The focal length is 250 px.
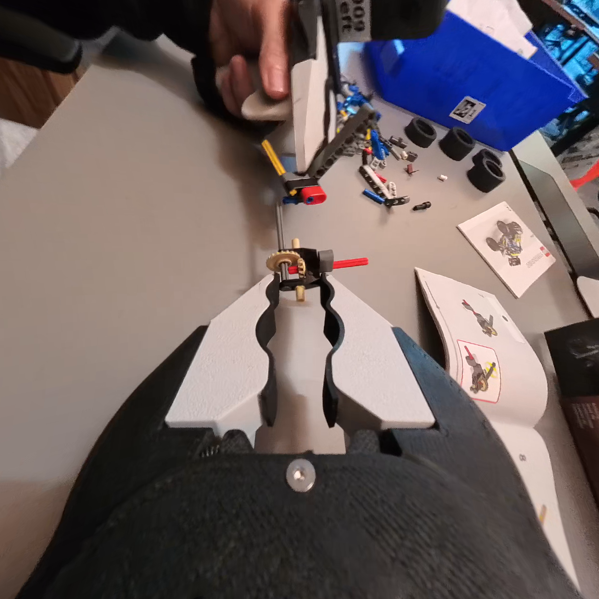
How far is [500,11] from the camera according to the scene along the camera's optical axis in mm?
414

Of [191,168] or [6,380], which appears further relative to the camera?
[191,168]

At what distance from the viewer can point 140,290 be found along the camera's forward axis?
15.2 cm

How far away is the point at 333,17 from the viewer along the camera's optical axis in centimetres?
19.2

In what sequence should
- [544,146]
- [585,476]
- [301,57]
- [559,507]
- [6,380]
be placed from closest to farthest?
[6,380], [301,57], [559,507], [585,476], [544,146]

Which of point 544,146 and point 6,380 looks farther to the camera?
point 544,146

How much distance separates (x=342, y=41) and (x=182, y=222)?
0.215 m

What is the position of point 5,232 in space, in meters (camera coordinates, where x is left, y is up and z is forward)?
(0.162, 0.037, 0.140)

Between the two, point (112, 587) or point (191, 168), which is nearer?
point (112, 587)

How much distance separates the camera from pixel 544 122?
1.308 feet

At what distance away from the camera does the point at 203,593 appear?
0.122 feet

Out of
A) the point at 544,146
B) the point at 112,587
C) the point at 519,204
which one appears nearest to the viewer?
the point at 112,587

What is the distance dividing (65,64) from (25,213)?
0.230m

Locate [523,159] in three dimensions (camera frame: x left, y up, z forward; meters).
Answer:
(-0.419, 0.261, 0.472)

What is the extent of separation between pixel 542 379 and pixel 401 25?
0.994ft

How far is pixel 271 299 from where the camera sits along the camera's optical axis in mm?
116

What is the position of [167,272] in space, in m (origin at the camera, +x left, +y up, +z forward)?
(0.084, 0.017, 0.162)

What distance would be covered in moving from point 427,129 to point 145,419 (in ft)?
1.495

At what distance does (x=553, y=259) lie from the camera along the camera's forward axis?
336mm

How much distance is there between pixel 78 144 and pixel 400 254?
0.270 m

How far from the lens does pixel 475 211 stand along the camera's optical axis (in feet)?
1.084

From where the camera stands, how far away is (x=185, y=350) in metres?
0.083
